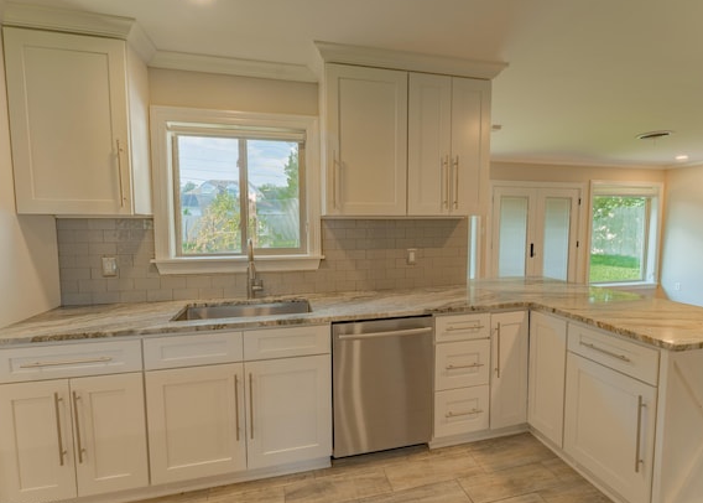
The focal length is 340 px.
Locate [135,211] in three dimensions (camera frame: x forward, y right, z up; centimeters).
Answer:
(199, -124, 23)

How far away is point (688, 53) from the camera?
205 centimetres

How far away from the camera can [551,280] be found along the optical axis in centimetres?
296

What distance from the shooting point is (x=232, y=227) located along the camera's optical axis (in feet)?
8.13

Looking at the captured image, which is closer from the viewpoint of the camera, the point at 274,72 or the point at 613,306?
the point at 613,306

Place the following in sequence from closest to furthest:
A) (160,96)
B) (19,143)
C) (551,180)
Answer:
1. (19,143)
2. (160,96)
3. (551,180)

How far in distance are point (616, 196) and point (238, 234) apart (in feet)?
20.9

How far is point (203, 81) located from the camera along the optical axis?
7.57 feet

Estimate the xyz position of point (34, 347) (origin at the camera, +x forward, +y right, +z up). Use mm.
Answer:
(1575, -1436, -436)

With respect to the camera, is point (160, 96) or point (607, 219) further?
point (607, 219)

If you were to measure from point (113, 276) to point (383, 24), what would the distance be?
7.23 ft

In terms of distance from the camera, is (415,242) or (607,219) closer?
(415,242)

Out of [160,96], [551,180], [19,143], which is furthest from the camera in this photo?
[551,180]

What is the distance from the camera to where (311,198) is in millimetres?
2476

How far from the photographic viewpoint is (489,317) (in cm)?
216

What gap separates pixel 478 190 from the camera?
2.46 m

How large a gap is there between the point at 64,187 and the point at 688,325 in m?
3.19

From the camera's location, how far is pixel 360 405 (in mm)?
1977

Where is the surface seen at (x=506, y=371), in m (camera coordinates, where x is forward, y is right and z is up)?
(2.22, 1.01, -0.78)

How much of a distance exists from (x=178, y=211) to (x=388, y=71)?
1671 mm

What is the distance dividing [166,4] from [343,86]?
0.98 metres

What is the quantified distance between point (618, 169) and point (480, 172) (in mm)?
4940

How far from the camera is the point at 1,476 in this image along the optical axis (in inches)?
62.2
